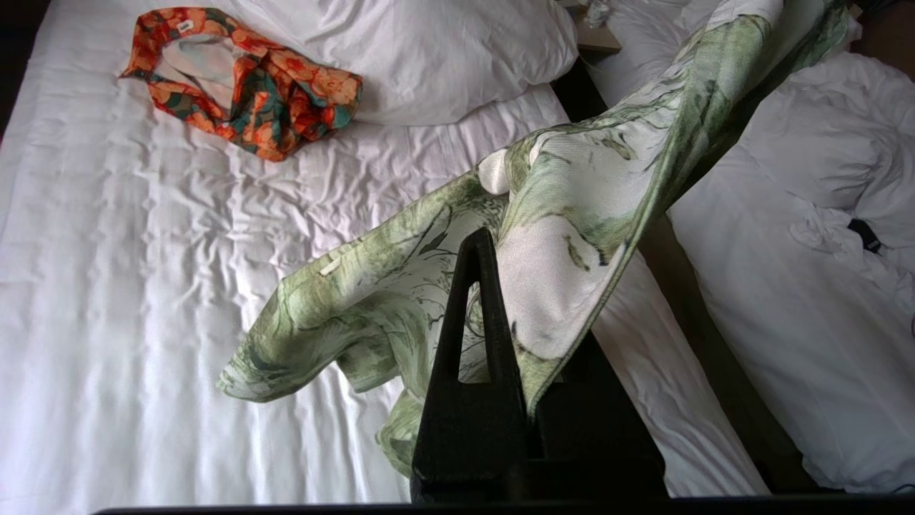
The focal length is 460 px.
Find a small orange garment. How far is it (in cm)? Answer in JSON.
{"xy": [230, 81], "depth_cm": 86.3}
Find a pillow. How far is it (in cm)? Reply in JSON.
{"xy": [446, 56], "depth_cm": 98.0}
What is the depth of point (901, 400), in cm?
102.3
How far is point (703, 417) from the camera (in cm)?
81.0
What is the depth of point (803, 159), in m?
1.246
